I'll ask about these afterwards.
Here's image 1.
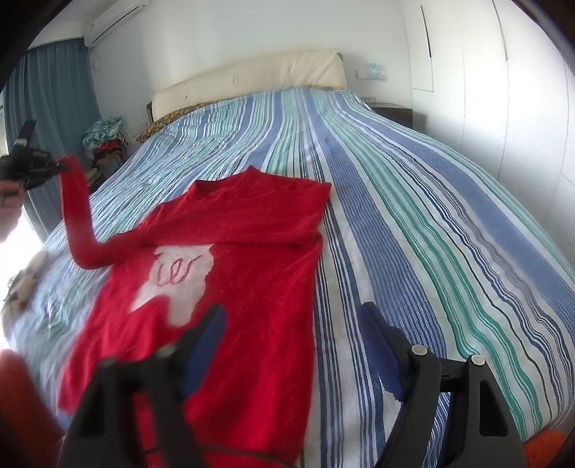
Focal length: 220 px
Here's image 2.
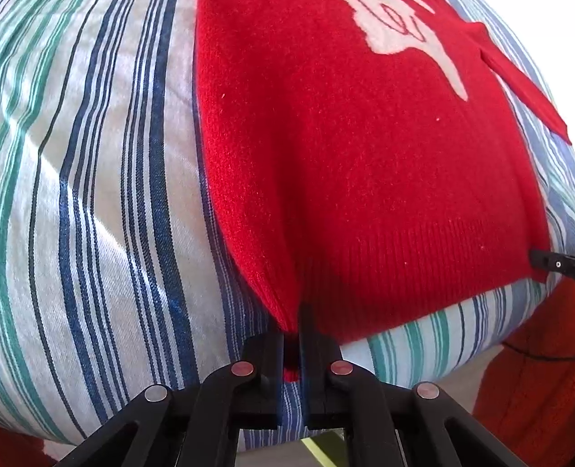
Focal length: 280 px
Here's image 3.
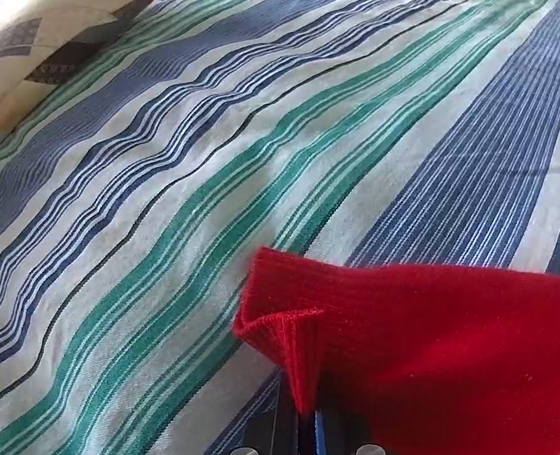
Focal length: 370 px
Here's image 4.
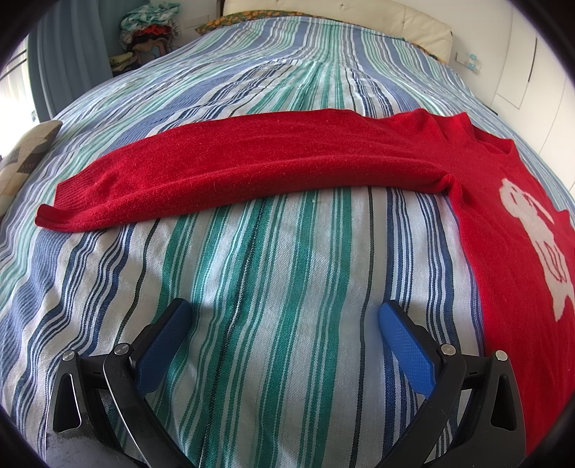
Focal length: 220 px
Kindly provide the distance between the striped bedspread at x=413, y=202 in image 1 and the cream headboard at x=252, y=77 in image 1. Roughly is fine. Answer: 60 in.
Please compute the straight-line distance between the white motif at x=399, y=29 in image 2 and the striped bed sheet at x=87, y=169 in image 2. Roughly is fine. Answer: 9 in.
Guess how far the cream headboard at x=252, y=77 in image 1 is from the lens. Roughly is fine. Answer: 49 in.
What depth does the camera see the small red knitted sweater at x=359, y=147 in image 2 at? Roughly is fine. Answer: 5 in.
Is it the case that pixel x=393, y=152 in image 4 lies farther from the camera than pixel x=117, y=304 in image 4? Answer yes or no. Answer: Yes.
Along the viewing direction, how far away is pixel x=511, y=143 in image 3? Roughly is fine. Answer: 6 in.
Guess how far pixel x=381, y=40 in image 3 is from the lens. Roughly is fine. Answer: 9 in.
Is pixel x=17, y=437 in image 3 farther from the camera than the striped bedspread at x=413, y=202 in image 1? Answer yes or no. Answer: No.
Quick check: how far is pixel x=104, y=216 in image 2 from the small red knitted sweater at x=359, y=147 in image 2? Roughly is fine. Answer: 5 in.
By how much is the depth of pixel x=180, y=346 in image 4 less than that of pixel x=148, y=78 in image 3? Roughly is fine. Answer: 5 in.
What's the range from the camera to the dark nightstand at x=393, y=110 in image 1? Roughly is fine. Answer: 46 in.
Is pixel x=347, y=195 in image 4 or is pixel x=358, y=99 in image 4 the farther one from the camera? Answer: Pixel x=358, y=99 in image 4.
